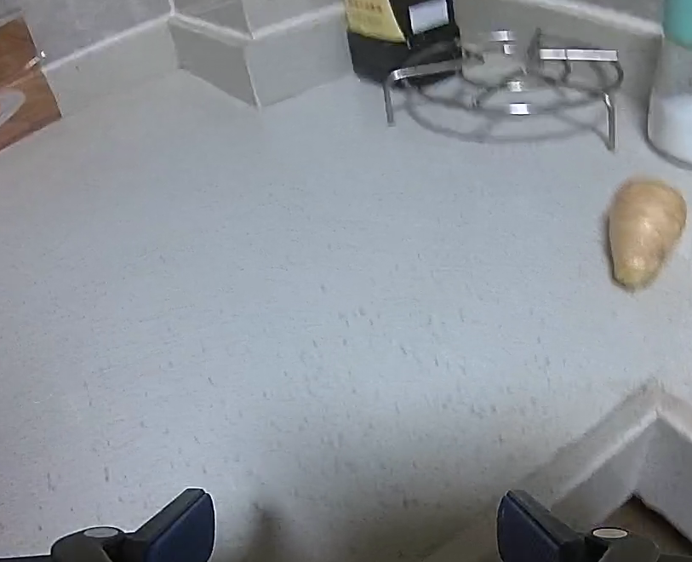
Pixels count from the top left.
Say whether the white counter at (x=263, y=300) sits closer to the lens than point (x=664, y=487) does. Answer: No.
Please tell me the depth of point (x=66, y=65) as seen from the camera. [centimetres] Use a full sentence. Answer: Point (x=66, y=65) lies at roughly 57.6 cm from the camera.
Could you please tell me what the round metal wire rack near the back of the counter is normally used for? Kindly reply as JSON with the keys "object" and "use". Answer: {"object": "round metal wire rack", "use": "holding hot pots or pans off a surface"}
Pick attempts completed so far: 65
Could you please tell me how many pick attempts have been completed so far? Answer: 65 pick attempts
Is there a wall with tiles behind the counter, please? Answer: Yes, there is.
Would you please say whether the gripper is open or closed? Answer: The gripper is open.
